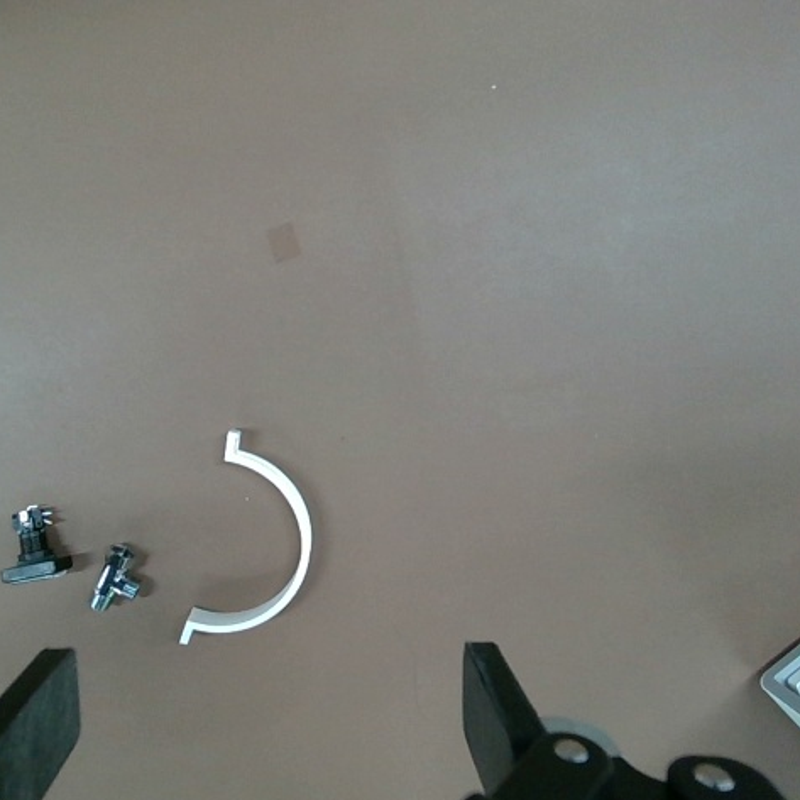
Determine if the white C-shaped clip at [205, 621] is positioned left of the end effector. yes
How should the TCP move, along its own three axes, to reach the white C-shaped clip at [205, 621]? left: 8.6 centimetres, down: 15.6 centimetres and forward: 39.8 centimetres
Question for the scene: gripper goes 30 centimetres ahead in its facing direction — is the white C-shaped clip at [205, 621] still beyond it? yes
